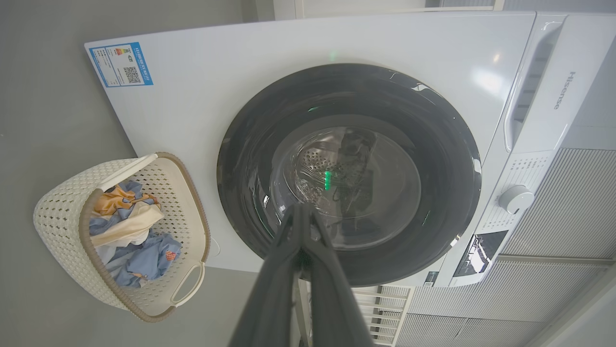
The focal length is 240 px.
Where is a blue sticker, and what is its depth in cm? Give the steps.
Pixel: (118, 58)
Edges: (118, 44), (123, 85)
Size in pixels = sqrt((123 - 118)^2 + (85 - 44)^2) = 41 px
True size ≈ 6.5 cm
Depth = focal length * true size / size in pixels = 240 * 6.5 / 41 = 38.0 cm
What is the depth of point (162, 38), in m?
0.349
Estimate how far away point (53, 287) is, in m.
0.353
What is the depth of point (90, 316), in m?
0.412
